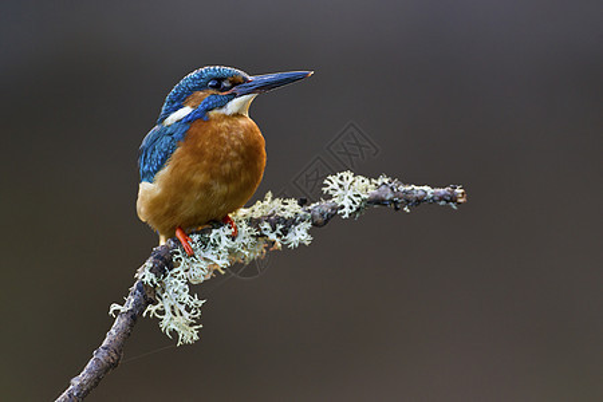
[request] Quick check: width of the perched bird @ 204,152?
[reply] 61mm.
[request] How much distance separates the camera from the perched bird @ 204,152?
[reply] 443mm.
